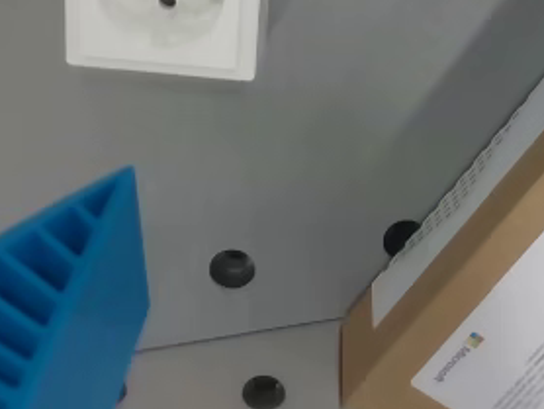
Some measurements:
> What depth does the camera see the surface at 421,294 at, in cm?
approx. 41.9 cm
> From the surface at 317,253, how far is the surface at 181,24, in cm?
approx. 12.2 cm
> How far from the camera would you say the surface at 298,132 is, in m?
approx. 0.447 m
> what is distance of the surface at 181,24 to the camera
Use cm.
approx. 38.9 cm
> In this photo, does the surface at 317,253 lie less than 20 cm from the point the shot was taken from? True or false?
false
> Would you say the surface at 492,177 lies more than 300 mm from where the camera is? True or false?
true
